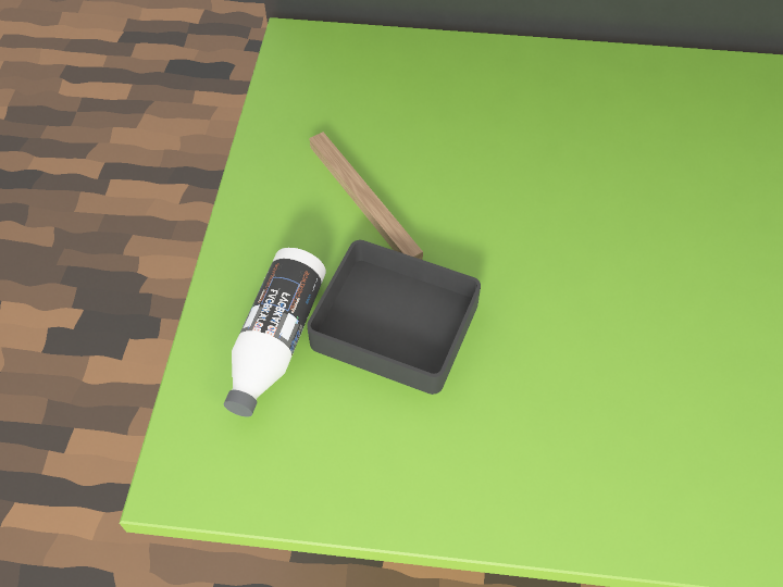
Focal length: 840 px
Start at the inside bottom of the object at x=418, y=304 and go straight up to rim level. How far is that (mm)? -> 34mm.
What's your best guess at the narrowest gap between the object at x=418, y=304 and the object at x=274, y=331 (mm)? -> 5mm.
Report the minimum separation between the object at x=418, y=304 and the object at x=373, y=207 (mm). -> 9mm.
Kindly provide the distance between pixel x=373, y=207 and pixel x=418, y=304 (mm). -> 138mm.
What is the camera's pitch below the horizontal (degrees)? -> 56 degrees.
